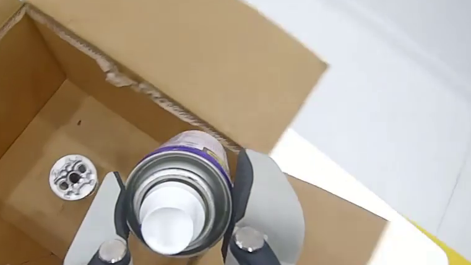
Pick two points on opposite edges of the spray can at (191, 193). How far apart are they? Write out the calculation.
Actual size ~ 3.7 cm
Opposite edges: (124, 193), (231, 193)
Apparent size = 231 - 124 = 107 px
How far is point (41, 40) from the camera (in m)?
0.362
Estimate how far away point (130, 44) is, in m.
0.304
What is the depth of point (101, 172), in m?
0.433
